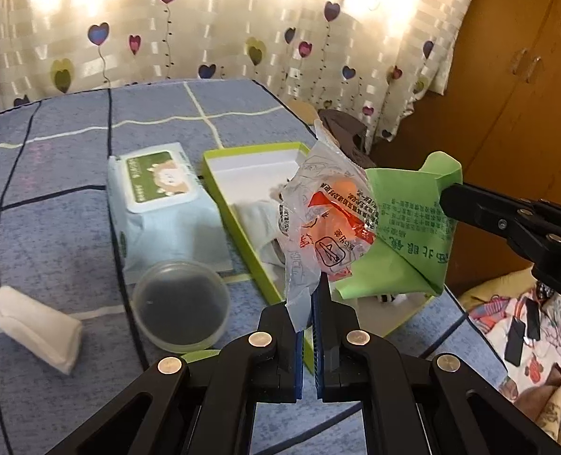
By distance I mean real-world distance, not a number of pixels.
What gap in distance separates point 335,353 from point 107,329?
0.720ft

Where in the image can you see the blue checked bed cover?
(46,193)

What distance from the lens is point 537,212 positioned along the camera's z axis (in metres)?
0.11

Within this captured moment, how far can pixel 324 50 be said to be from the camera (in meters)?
0.76

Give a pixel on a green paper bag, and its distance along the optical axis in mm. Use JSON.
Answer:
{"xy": [405, 230], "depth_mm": 172}

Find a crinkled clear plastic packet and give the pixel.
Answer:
[330, 216]

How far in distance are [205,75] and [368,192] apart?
653 millimetres

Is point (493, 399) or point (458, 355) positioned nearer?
point (493, 399)

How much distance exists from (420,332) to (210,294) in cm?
22.5

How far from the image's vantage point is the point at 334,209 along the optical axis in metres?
0.10

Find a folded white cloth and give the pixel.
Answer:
(37, 329)

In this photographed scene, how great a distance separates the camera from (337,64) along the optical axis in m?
0.82

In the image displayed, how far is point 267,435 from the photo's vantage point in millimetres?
185

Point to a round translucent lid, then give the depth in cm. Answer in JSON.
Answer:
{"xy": [181, 306], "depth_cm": 18.9}

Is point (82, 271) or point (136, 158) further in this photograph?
point (136, 158)

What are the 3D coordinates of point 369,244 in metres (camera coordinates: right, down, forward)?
(0.036, 0.007, 0.115)

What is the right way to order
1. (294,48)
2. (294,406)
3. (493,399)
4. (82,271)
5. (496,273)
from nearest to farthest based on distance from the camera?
(493,399), (294,406), (82,271), (294,48), (496,273)

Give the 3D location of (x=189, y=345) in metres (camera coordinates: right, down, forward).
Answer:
(-0.060, 0.077, 0.172)

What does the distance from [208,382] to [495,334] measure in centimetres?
91.3

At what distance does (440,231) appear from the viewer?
152mm

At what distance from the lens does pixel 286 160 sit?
0.42 metres

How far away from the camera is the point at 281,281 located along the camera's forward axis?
0.27 m
